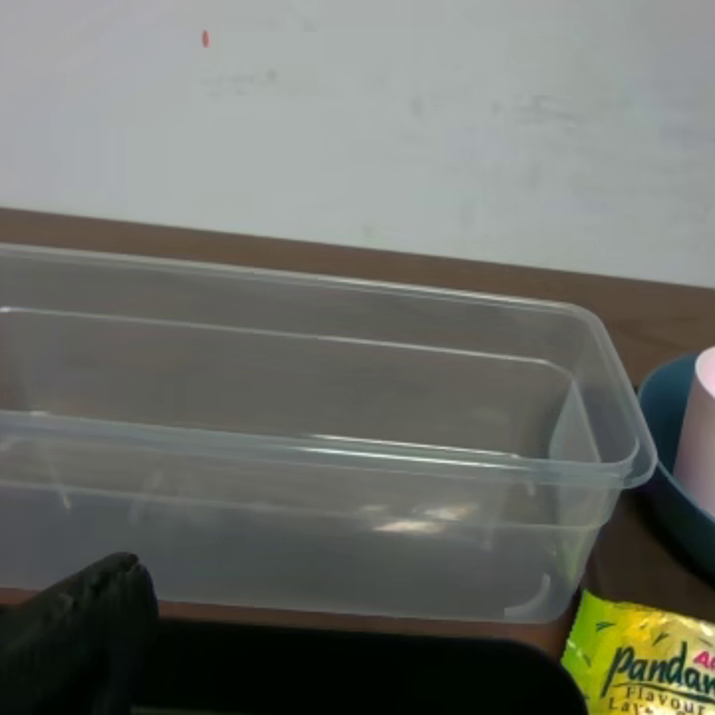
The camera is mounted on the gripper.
I need to move sideways to line up with the tub at (207, 437), and the move is 8.1 cm left.
The fingertips will meet the wrapper at (674, 666) after a gripper-frame move of 8.3 cm right, 13.3 cm down and 9.2 cm forward.
Projected onto the approach axis, the distance from the fingertips to the tub at (207, 437) comes to 11.2 cm.
